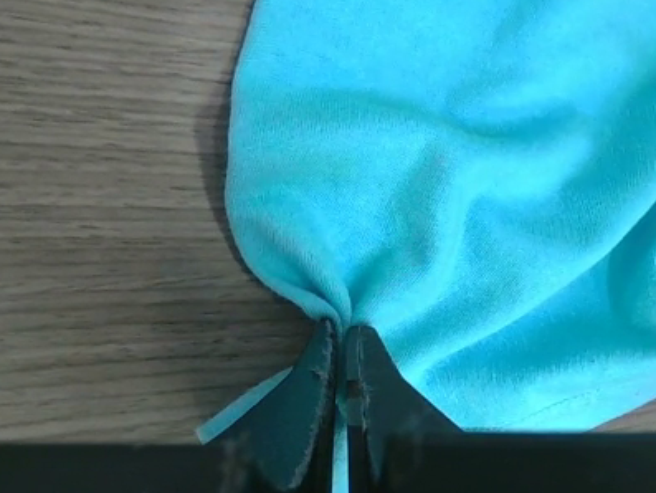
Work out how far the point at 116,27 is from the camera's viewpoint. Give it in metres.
0.13 m
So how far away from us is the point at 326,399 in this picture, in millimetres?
101 mm
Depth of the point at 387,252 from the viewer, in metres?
0.15 m
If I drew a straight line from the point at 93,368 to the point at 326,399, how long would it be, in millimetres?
57 mm
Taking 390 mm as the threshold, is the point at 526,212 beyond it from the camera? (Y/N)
N
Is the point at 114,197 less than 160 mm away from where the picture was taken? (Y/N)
Y
